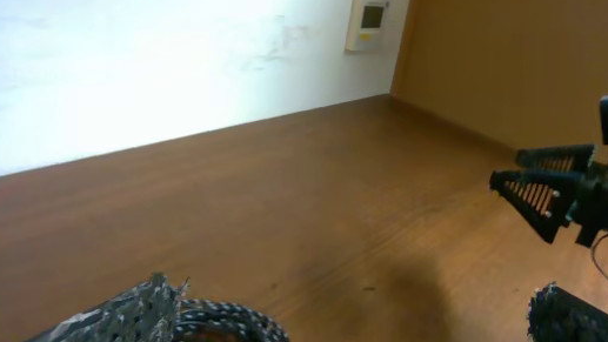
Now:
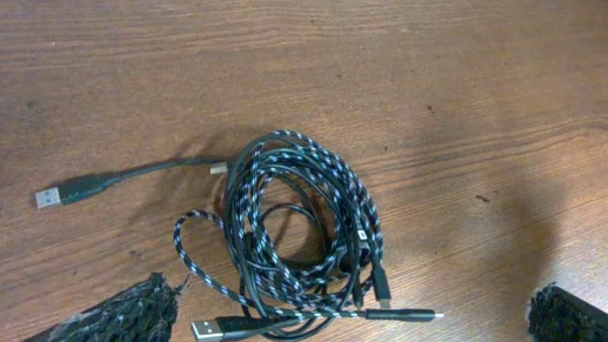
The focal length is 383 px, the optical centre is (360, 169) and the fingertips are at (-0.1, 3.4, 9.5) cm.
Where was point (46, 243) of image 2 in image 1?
out of view
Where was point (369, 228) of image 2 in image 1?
[279, 340]
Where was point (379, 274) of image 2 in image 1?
out of view
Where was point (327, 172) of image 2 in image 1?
[228, 314]
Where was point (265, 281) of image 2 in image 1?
out of view
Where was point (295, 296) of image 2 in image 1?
out of view
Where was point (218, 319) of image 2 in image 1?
out of view
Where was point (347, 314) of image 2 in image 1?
out of view
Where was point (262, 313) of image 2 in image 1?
out of view
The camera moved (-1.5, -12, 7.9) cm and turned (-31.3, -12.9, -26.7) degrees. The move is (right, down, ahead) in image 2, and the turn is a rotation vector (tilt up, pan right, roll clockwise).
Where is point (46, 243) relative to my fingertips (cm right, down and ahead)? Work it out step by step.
Match in image 1: out of view, so can't triangulate
Depth ≈ 25.0 cm
Right of the camera ≈ -20.8 cm
Down from the camera ≈ 5.0 cm
Offset = (right, down, depth) − fingertips = (-20.8, 5.0, 25.0) − (-0.1, 3.4, 9.5) = (-20.7, 1.6, 15.5) cm
Would the fingertips close on that exact spot? no
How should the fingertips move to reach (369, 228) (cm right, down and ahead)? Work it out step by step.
Match in image 1: (279, 340)
Lens distortion: small
Without the rotation = (279, 340) rotated by (31.3, 12.9, 26.7) degrees = (353, 95)
Parallax in y = 95 − 228 = -133 px
Pixels from centre = 95 − 169 = -74 px
Depth = (focal length × move down − pixels from centre × move ahead) / parallax = (383 × (-12) − (-74) × 7.9) / (-133) = (-4596 − (-584.6)) / (-133) = -4011.4 / (-133) = 30.2 cm
Right of the camera = (x − centre x) × depth / focal length = (369 − 360) × 30.2 / 383 = 0.7 cm
Down from the camera = (y − centre y) × depth / focal length = (228 − 169) × 30.2 / 383 = 4.7 cm
Offset = (right, down, depth) − fingertips = (0.7, 4.7, 30.2) − (-0.1, 3.4, 9.5) = (0.8, 1.3, 20.7) cm
Would the fingertips close on that exact spot? no
